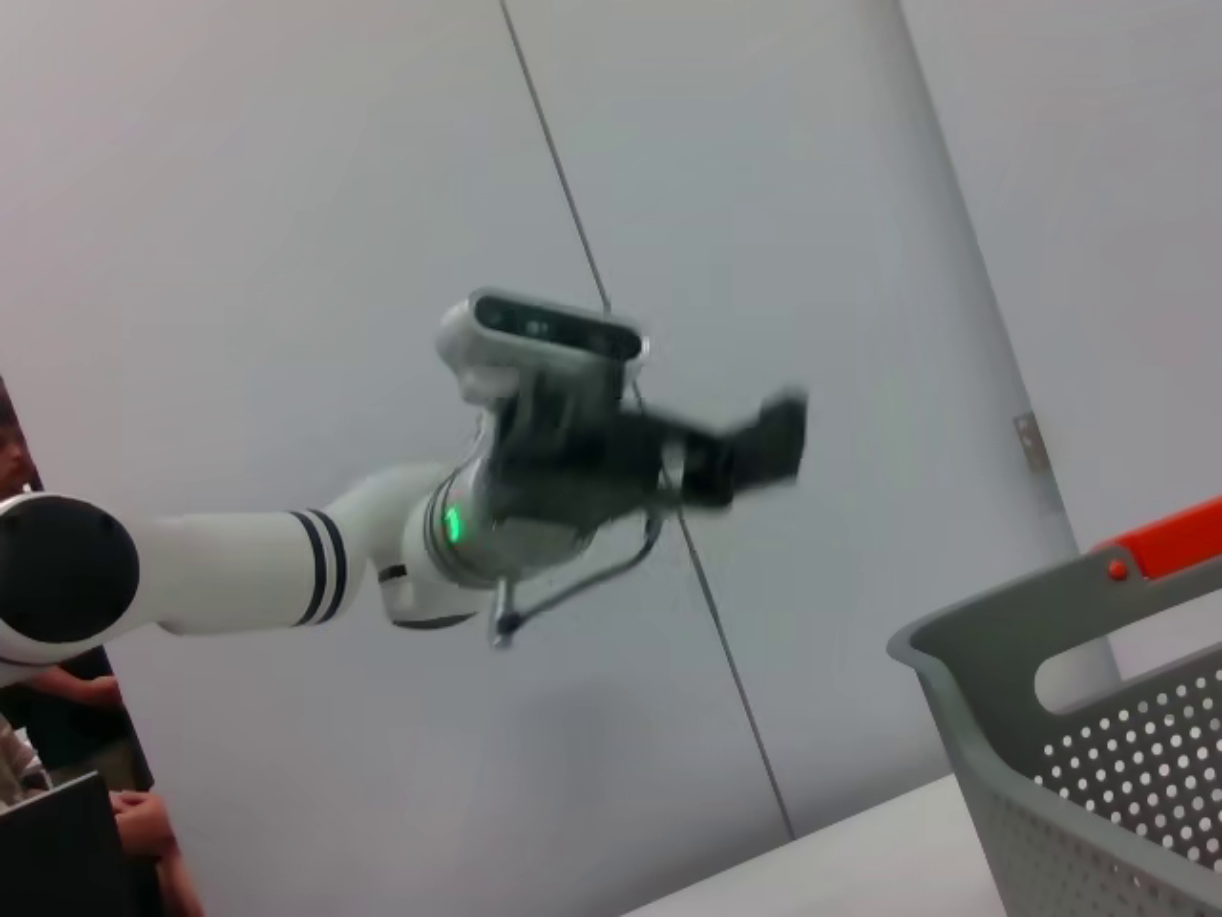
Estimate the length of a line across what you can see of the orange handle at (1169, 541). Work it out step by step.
Real span ≈ 2.4 cm
Edges: (1162, 521), (1181, 571)
Span in the image = √((1181 − 1162)² + (571 − 521)²) = 53 px
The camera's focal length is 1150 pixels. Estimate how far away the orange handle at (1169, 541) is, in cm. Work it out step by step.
Depth = focal length × real span / span in the image = 1150 × 2.4 / 53 = 52.1 cm
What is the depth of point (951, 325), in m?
0.838
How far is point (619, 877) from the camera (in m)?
0.824
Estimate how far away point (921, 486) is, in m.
0.845
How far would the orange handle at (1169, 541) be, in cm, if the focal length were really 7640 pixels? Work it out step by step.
Depth = focal length × real span / span in the image = 7640 × 2.4 / 53 = 346.0 cm
